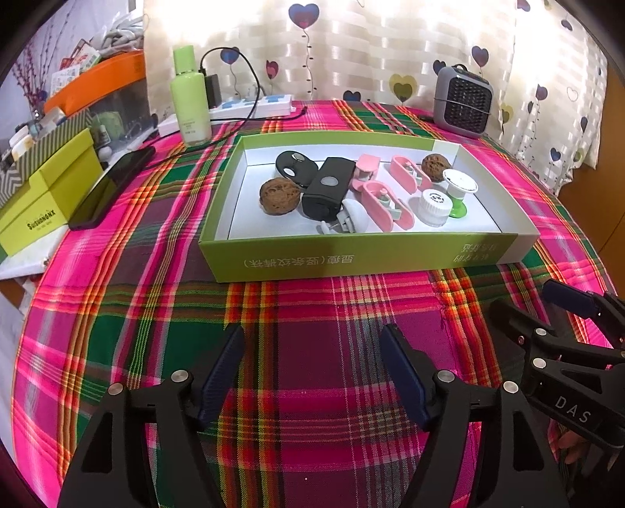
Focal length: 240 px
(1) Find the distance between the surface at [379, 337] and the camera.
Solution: Approx. 121 millimeters
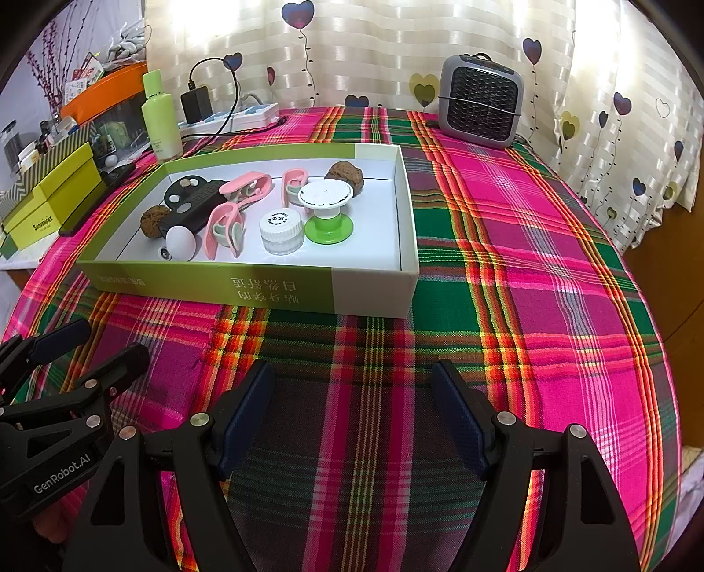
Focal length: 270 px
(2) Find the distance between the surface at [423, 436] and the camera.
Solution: Approx. 104 millimeters
